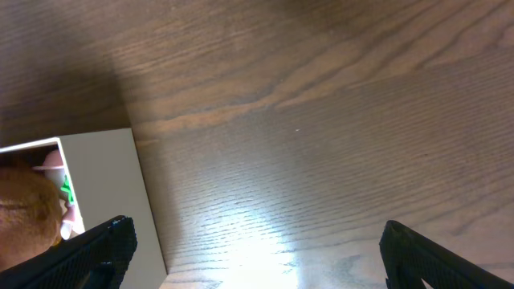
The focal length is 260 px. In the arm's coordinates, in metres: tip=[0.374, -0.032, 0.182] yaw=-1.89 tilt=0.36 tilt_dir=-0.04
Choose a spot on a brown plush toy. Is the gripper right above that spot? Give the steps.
Brown plush toy: at (30, 217)
Going straight down, the gripper lands at: (273, 160)
Error right in the image ≈ -0.242 m
Error up in the image ≈ -0.057 m
Image right, in the arm's axes = (cos(yaw), sin(yaw)) = (cos(-1.89), sin(-1.89)) = (-0.314, -0.949)
Image up, in the arm's axes = (-sin(yaw), cos(yaw)) = (0.949, -0.314)
Move = error right × image right + error up × image up = -0.242 × (-0.314, -0.949) + (-0.057) × (0.949, -0.314) = (0.022, 0.248) m
Goal = tip + move = (0.374, -0.032) + (0.022, 0.248) = (0.396, 0.216) m
Length of the move = √(0.022² + 0.248²) = 0.249 m
Lined up (within 0.02 m)? 0.249 ≥ 0.02, so no
